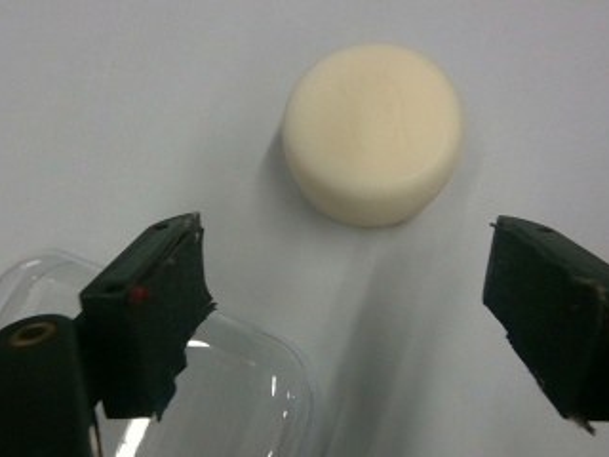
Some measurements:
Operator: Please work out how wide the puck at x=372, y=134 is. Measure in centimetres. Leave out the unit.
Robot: 6.3
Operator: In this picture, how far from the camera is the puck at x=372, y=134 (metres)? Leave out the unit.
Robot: 0.143
